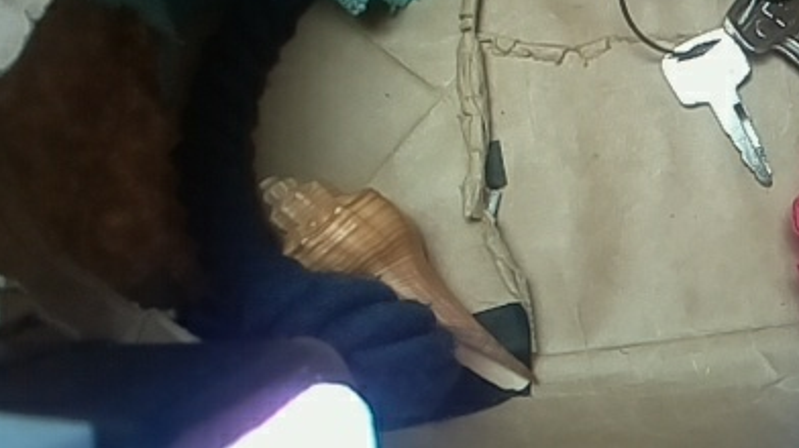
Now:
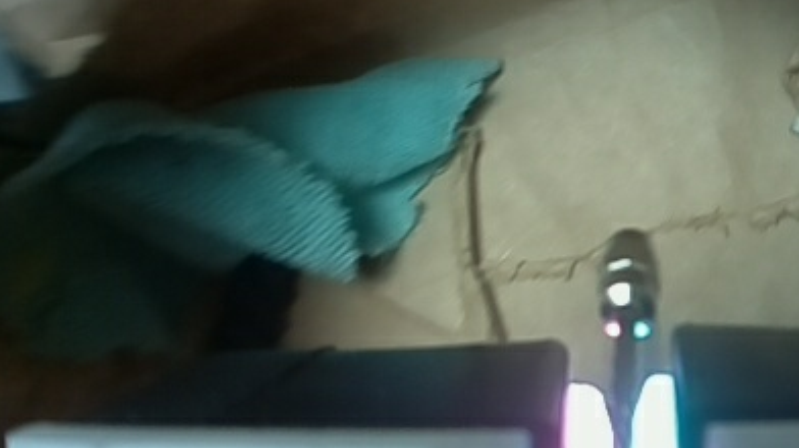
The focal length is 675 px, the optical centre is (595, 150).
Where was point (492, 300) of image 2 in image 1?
[484, 66]
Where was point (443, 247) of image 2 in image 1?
[447, 13]
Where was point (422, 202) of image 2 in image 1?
out of view
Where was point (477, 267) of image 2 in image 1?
[477, 35]
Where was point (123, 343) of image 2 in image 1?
[133, 2]
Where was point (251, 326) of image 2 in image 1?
[245, 50]
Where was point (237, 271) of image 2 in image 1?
out of view
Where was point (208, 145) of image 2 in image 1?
out of view
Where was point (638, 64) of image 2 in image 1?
out of view
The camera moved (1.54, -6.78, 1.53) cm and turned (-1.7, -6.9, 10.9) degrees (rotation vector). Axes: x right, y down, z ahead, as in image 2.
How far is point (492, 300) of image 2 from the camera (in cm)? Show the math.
Match in image 1: (484, 66)
Lens distortion: small
Corrected for the turn = (484, 66) rotated by (1.7, 6.9, -10.9) degrees = (550, 62)
Shift in y = 62 - 300 = -238 px
Pixels from centre = 62 - 150 = -88 px
Depth = (focal length * move down - pixels from centre * move ahead) / shift = (675 * (-6.78) - (-88) * 1.53) / (-238) = (-4576.5 - (-134.64)) / (-238) = -4441.86 / (-238) = 18.7 cm
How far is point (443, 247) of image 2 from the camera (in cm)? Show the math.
Match in image 1: (447, 13)
Lens distortion: small
Corrected for the turn = (447, 13) rotated by (1.7, 6.9, -10.9) degrees = (505, 18)
Shift in y = 18 - 247 = -229 px
Pixels from centre = 18 - 150 = -132 px
Depth = (focal length * move down - pixels from centre * move ahead) / shift = (675 * (-6.78) - (-132) * 1.53) / (-229) = (-4576.5 - (-201.96)) / (-229) = -4374.54 / (-229) = 19.1 cm
